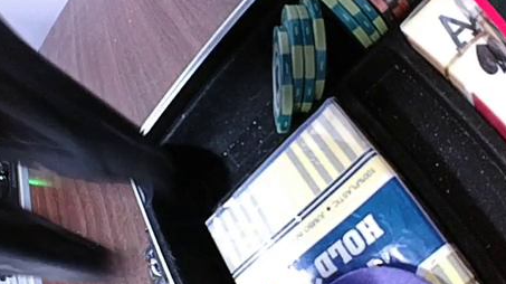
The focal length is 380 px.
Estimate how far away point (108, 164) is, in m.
0.078
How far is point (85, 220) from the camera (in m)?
0.253
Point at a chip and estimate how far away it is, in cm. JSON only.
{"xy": [282, 45], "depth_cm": 11.7}
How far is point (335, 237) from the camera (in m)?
0.108
